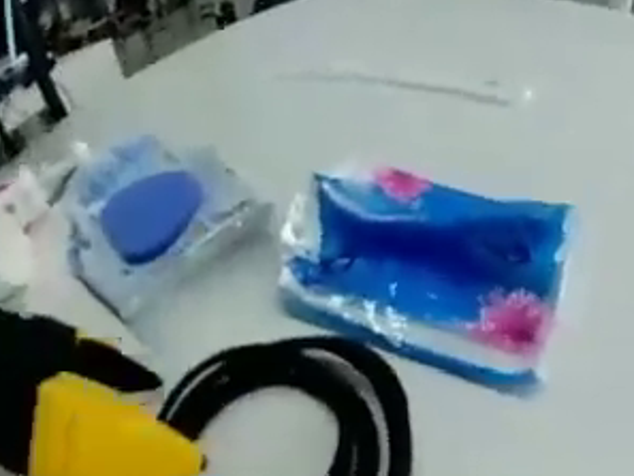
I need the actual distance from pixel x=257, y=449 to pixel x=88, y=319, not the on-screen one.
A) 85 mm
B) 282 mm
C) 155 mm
C
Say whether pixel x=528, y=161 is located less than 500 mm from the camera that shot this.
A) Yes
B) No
A
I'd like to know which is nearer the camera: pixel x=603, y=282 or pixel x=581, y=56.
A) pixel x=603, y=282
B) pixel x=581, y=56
A
